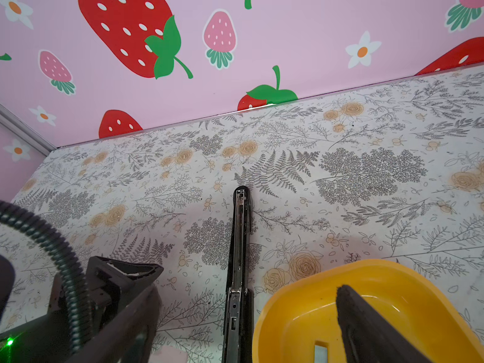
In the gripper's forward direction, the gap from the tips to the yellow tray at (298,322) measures 77 millimeters.
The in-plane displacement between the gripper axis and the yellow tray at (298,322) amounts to 57 millimeters right and 147 millimeters down.
